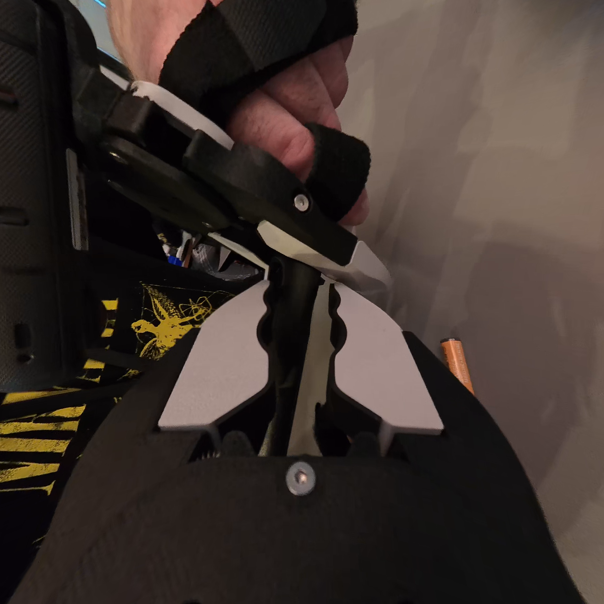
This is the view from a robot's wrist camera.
Input: Let me know the depth of the spot at (295, 86). Use centimeters.
Output: 9.7 cm
Input: Let me know the depth of the spot at (492, 228). Use centimeters.
Output: 15.1 cm
Input: Let me know the depth of the spot at (344, 450). Use centimeters.
Output: 19.6 cm
Input: Let me know the depth of the spot at (47, 333). Use centimeters.
Output: 7.8 cm
Input: Let me know the depth of the spot at (95, 10). Use centimeters.
Output: 362.0 cm
Input: Let me know the depth of the spot at (59, 81). Use centimeters.
Output: 7.2 cm
Input: Where along the depth axis is the spot at (314, 279), counting from the camera? Use centimeters.
Output: 13.7 cm
